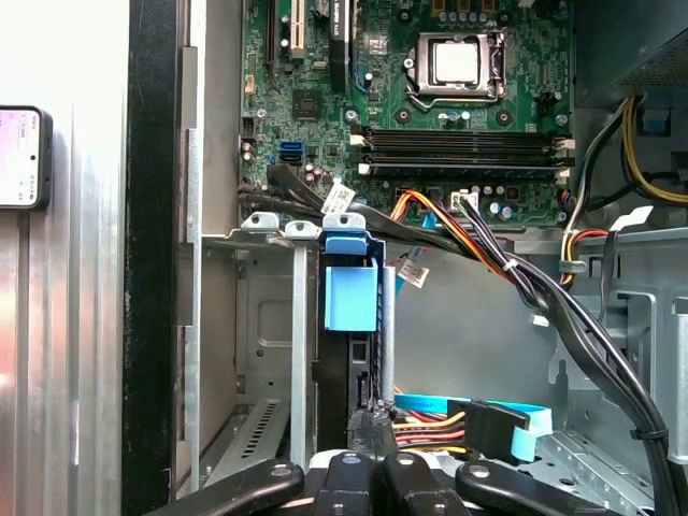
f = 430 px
camera to pixel (675,355) longer than camera to the motherboard near (430,106)?
Answer: Nope.
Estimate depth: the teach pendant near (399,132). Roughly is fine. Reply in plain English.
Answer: There isn't a teach pendant in this view.
